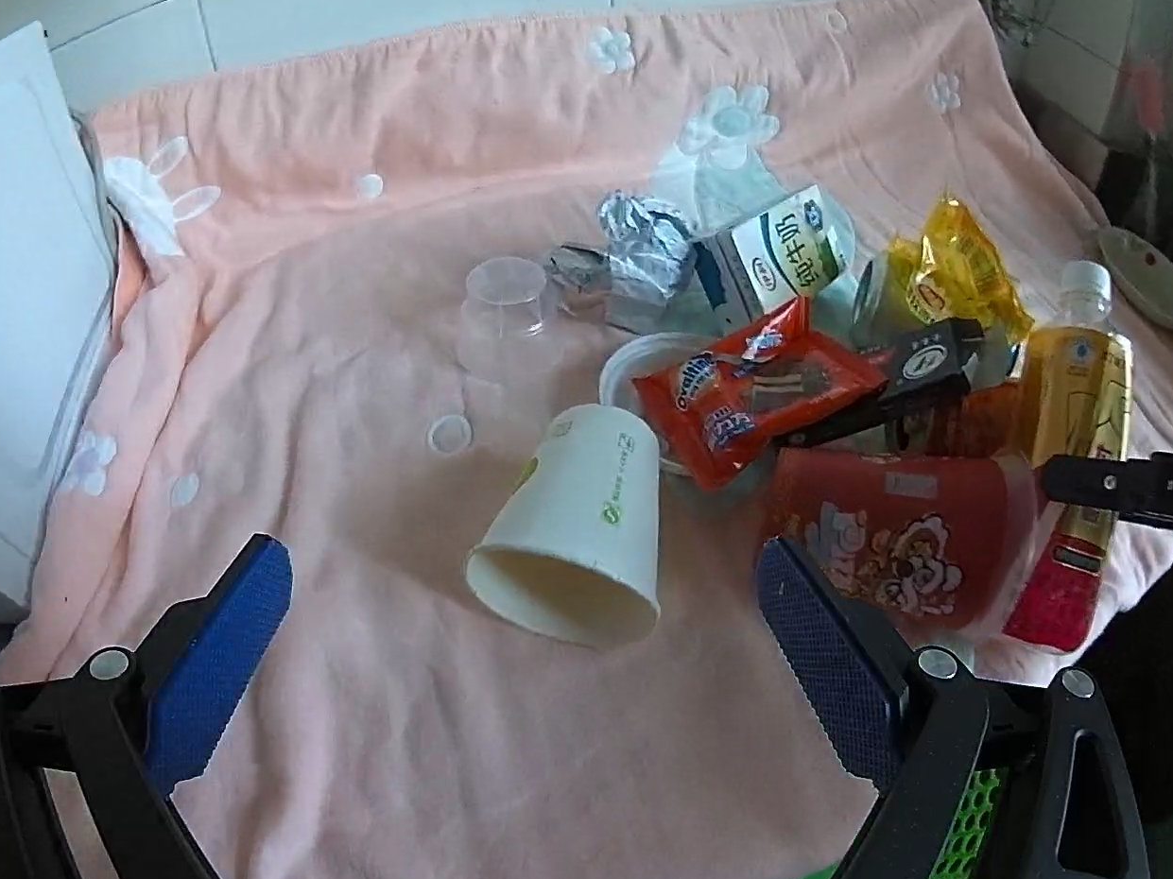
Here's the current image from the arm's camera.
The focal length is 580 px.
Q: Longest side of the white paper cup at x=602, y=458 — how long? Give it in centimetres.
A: 9.6cm
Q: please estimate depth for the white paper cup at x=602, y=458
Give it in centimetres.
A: 22.2cm
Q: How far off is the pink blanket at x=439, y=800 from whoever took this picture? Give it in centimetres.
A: 17.6cm
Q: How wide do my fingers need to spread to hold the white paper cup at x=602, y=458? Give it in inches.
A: 2.4in
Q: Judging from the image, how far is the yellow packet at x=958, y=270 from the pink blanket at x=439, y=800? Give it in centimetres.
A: 35.4cm
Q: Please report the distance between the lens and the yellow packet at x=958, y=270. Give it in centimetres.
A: 25.0cm
